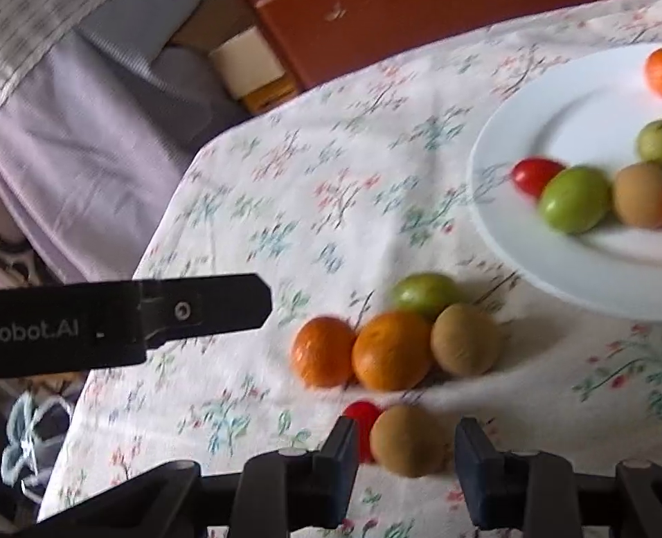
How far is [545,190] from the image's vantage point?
0.21 m

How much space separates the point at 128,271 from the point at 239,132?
1.038 feet

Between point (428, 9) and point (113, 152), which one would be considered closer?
point (428, 9)

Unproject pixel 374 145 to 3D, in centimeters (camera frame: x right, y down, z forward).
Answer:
(2.9, -8.6, 35.2)

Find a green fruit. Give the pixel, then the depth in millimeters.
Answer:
(426, 293), 215 millimeters

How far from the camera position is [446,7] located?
36.1 cm

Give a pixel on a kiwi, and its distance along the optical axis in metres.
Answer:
(466, 340), 0.189 metres

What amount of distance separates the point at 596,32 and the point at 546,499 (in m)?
0.36

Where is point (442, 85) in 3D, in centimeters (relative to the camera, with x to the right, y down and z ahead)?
(7.8, -13.6, 35.6)

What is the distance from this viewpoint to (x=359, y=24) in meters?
0.39

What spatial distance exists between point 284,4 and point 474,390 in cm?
34.3

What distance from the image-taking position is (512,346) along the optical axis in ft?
0.65

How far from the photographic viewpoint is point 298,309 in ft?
0.93

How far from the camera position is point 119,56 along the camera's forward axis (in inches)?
21.18

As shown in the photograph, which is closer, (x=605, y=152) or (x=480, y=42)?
(x=605, y=152)

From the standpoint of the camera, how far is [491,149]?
0.27 m

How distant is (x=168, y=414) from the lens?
282 millimetres

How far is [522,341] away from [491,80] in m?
0.21

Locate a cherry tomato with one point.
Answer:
(361, 415)

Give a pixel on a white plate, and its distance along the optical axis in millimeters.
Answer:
(617, 293), 175 millimeters

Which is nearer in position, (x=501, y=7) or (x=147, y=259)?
(x=501, y=7)
